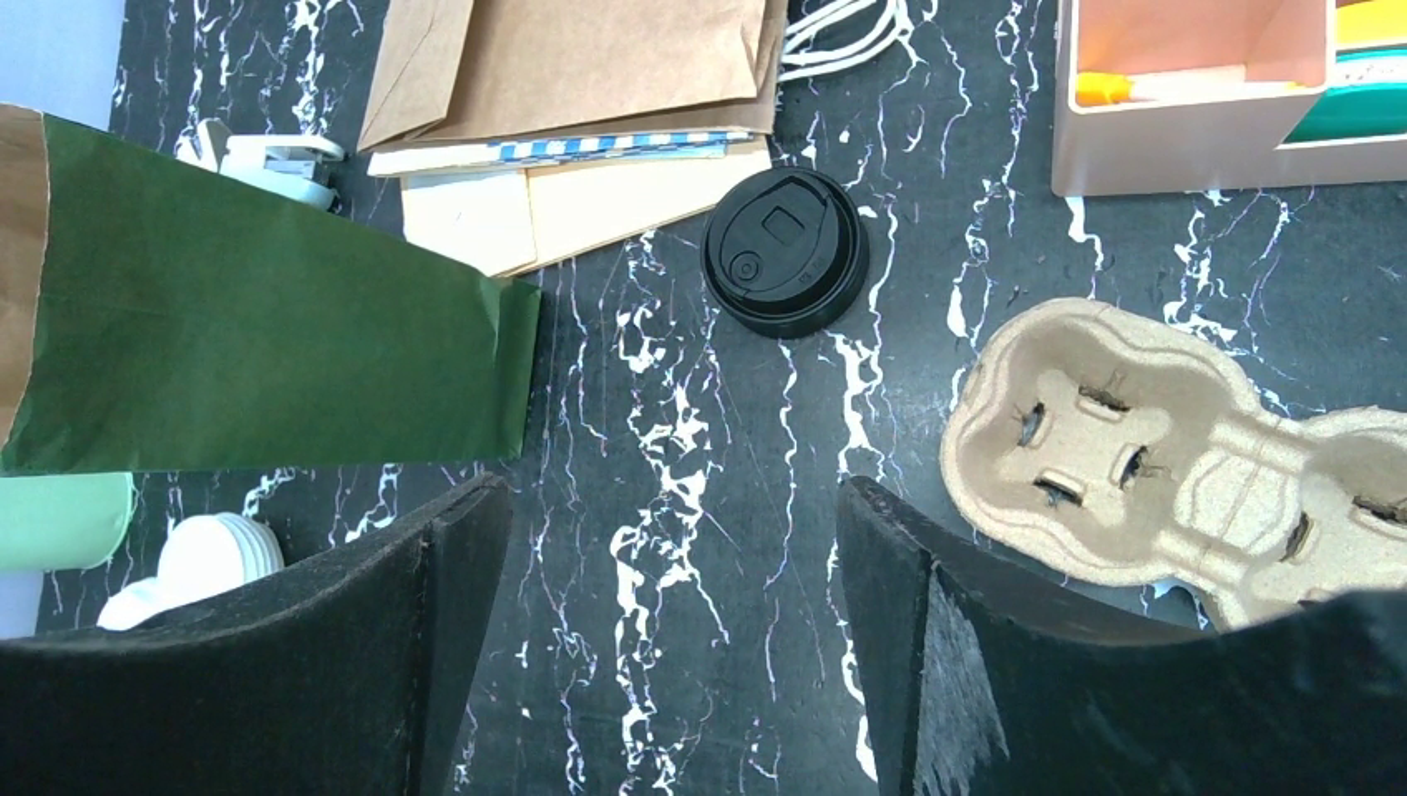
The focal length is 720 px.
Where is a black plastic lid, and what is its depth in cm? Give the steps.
Position in the image: (783, 236)
Opposite edges: (740, 185), (830, 320)
Apparent size = √((830 - 740)² + (320 - 185)²) = 162 px
True size ≈ 8.7 cm
Depth = focal length × true size / apparent size = 720 × 8.7 / 162 = 38.7 cm
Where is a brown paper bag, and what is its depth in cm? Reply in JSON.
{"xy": [495, 67], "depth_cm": 46.1}
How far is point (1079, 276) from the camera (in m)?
0.35
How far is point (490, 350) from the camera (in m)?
0.41
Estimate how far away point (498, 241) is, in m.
0.48
